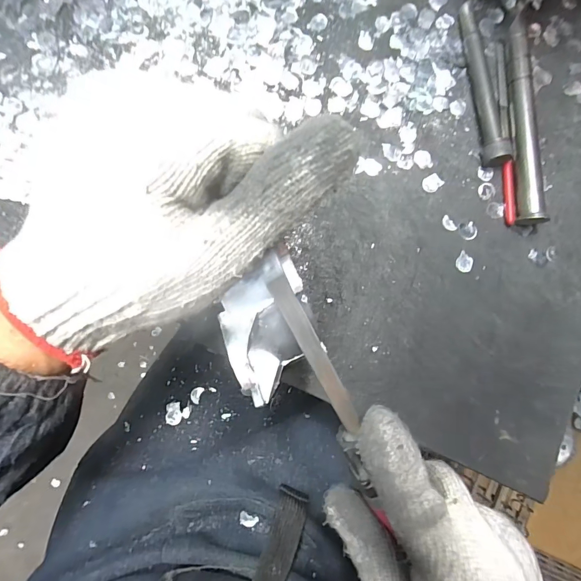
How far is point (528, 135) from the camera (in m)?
0.33
